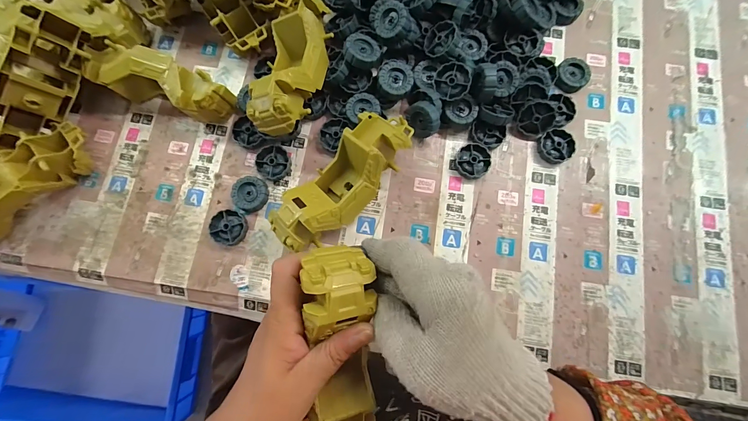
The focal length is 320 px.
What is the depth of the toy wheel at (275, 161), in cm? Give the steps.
Opposite edges: (273, 145), (273, 182)
Actual size: about 4.2 cm
Size in the image = 182 - 145 = 37 px
Distance = focal length * actual size / size in the image = 320 * 4.2 / 37 = 36.3 cm
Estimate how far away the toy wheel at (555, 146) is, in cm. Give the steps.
Opposite edges: (536, 146), (575, 146)
Actual size: about 4.4 cm
Size in the image = 575 - 536 = 39 px
Distance = focal length * actual size / size in the image = 320 * 4.4 / 39 = 36.1 cm
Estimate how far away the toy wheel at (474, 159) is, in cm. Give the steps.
Opposite edges: (453, 161), (491, 161)
Actual size: about 4.3 cm
Size in the image = 491 - 453 = 38 px
Distance = focal length * actual size / size in the image = 320 * 4.3 / 38 = 36.2 cm
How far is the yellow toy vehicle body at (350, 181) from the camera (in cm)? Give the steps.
Opposite edges: (403, 118), (284, 245)
Actual size: about 18.0 cm
Size in the image = sqrt((403 - 284)^2 + (245 - 118)^2) = 174 px
Distance = focal length * actual size / size in the image = 320 * 18.0 / 174 = 33.1 cm
